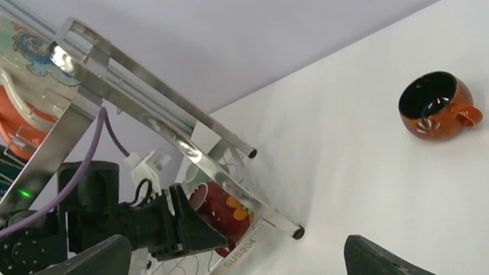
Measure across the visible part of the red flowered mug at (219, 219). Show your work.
Physical span ~ 10.8 cm
Edge pixels: (190, 196), (241, 238)
Apparent span = sqrt((241 - 190)**2 + (238 - 196)**2) = 66 px
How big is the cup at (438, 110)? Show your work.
Physical span ~ 8.7 cm
Edge pixels: (422, 77), (451, 136)
Apparent span = sqrt((451 - 422)**2 + (136 - 77)**2) = 66 px
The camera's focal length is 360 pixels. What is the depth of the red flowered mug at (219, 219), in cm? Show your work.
Distance = focal length * physical span / apparent span = 360 * 10.8 / 66 = 58.9 cm
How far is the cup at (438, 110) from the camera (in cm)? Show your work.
Distance = focal length * physical span / apparent span = 360 * 8.7 / 66 = 47.5 cm
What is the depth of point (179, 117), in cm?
108.3
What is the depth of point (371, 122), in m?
0.574
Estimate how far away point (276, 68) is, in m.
0.822
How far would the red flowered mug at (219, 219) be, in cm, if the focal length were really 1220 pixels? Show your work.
Distance = focal length * physical span / apparent span = 1220 * 10.8 / 66 = 199.6 cm
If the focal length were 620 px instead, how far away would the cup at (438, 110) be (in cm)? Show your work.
Distance = focal length * physical span / apparent span = 620 * 8.7 / 66 = 81.7 cm
